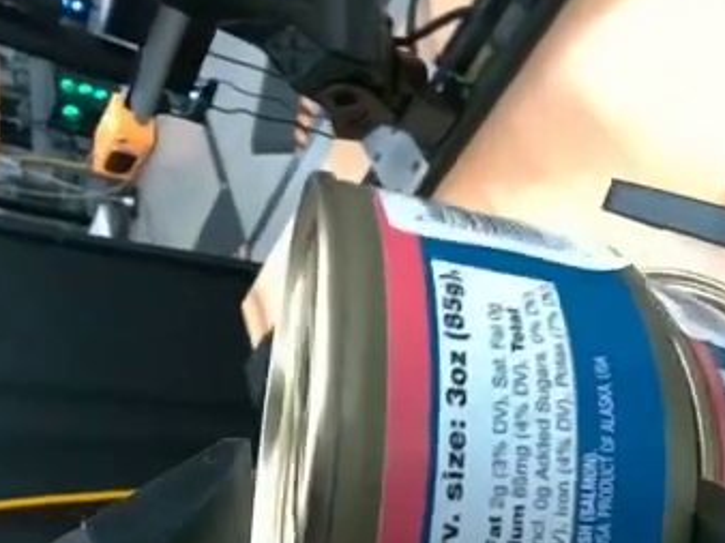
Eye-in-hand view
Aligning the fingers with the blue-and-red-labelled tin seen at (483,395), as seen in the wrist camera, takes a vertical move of 2.6 centimetres up.
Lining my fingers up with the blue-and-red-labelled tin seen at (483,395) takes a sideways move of 0.3 centimetres right.
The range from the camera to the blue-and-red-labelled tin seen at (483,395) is 7.5 centimetres.
